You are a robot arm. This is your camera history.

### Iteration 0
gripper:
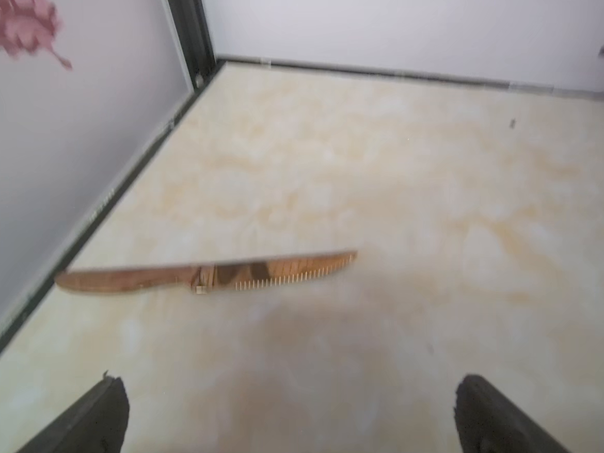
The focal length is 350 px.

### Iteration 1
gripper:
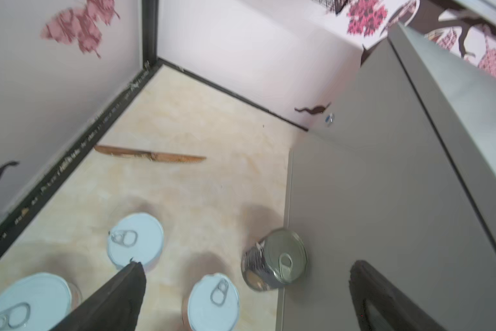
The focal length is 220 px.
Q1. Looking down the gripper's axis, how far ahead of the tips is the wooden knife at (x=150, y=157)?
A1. Still 34.0 cm.

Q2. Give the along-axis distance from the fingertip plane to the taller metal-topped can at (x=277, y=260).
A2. About 15.8 cm, forward only.

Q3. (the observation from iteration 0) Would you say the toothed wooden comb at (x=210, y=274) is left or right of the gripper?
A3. Left!

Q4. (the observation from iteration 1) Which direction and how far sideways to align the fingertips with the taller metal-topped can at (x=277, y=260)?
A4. 5.2 cm to the right, roughly.

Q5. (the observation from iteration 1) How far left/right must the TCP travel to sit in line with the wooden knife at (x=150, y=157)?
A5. Approximately 19.2 cm to the left.

